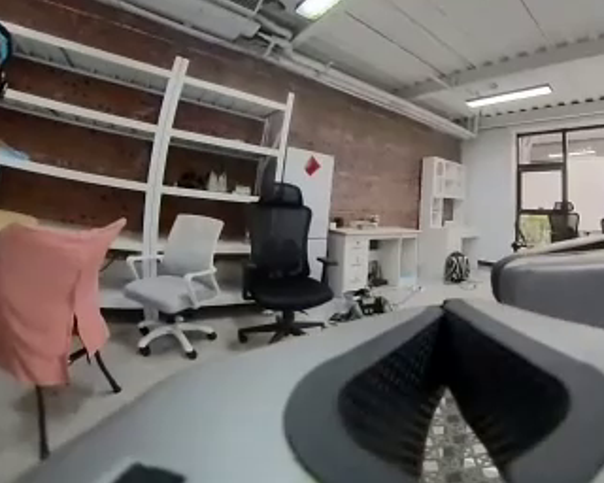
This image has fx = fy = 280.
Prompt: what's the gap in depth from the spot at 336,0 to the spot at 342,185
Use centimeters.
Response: Around 197 centimeters

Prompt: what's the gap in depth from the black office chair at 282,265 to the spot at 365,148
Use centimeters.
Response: Around 138 centimeters

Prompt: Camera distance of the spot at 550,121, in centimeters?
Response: Around 305 centimeters

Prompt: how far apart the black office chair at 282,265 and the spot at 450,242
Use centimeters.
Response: Around 256 centimeters

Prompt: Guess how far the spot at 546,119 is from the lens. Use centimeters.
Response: Around 304 centimeters

